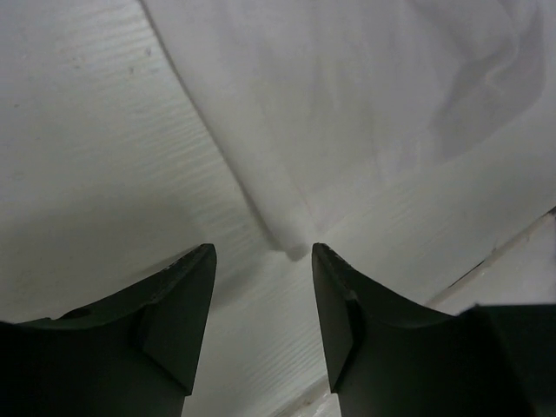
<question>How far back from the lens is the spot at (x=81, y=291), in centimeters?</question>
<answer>Approximately 13.5 cm</answer>
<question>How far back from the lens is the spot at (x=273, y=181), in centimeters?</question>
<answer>Approximately 16.1 cm</answer>
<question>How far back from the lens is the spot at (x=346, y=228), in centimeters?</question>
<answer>Approximately 18.6 cm</answer>
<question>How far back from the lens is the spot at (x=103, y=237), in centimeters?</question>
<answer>Approximately 13.4 cm</answer>
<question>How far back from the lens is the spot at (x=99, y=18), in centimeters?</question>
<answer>Approximately 11.8 cm</answer>
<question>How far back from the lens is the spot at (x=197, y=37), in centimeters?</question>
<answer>Approximately 13.4 cm</answer>
